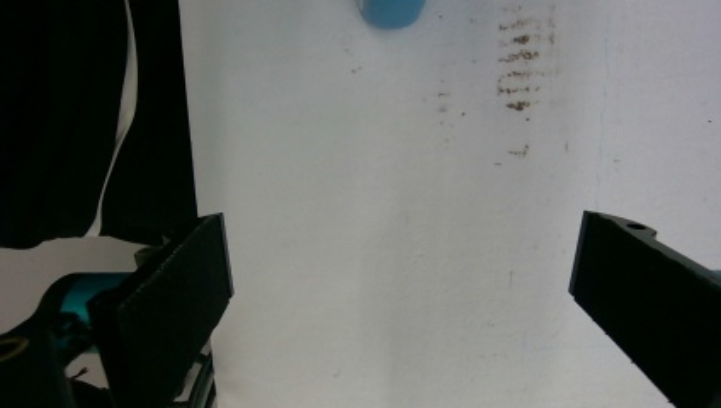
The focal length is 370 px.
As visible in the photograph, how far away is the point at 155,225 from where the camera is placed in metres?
0.399

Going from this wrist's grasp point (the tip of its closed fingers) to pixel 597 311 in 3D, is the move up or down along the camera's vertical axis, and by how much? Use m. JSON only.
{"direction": "down", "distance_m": 0.020}

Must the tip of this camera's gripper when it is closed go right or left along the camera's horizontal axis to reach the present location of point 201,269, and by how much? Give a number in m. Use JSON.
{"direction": "left", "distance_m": 0.045}

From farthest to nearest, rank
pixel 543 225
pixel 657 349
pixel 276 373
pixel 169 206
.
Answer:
pixel 169 206
pixel 276 373
pixel 543 225
pixel 657 349

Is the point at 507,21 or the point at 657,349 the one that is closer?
the point at 657,349

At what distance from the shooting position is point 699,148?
0.876 ft

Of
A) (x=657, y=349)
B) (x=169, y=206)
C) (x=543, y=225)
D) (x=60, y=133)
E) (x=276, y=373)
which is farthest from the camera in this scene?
(x=169, y=206)

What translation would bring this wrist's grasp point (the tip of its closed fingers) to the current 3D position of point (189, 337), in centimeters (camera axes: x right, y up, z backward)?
(-4.5, -2.2, 3.4)

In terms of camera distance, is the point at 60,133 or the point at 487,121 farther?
the point at 60,133

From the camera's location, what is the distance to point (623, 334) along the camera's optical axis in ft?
0.269

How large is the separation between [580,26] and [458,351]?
255mm

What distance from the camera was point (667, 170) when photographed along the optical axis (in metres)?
0.270

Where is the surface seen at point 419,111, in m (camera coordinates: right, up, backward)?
(0.042, 0.066, -0.265)

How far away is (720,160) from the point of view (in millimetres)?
268

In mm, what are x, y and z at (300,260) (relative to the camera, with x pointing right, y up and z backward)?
(-46, -44, -282)

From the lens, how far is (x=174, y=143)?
0.358 m

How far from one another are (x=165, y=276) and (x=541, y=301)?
0.286m

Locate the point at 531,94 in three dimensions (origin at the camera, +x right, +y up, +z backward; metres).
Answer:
(0.122, 0.078, -0.262)

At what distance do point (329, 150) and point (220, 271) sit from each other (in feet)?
0.606

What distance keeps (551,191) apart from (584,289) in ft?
0.651

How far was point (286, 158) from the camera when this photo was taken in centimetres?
27.1

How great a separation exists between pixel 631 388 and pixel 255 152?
0.350 meters

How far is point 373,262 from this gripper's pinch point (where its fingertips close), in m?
0.174

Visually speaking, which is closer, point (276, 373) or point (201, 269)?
point (201, 269)

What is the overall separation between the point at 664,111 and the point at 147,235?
1.617 feet

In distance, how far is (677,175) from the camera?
0.270 metres

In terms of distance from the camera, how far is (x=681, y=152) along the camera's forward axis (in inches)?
10.53
